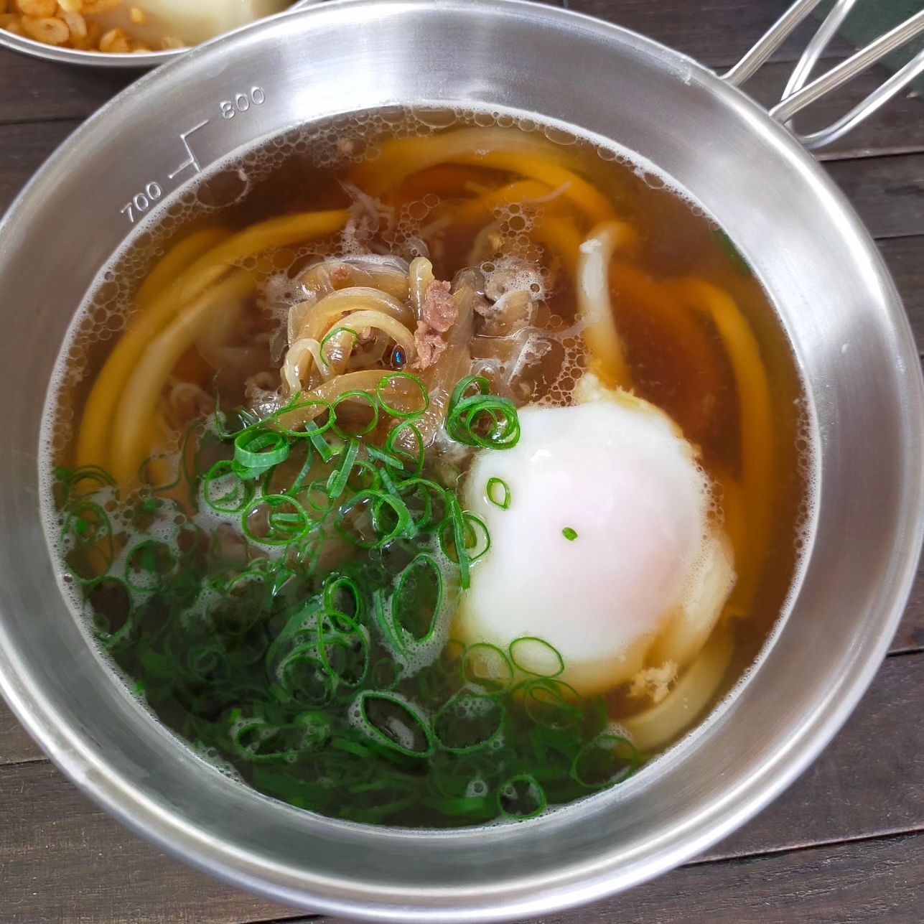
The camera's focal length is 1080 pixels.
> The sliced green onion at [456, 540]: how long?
17 mm
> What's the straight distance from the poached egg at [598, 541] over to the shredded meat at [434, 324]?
49 mm
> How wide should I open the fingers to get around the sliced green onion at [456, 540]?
4 mm
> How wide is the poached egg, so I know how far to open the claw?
45 mm
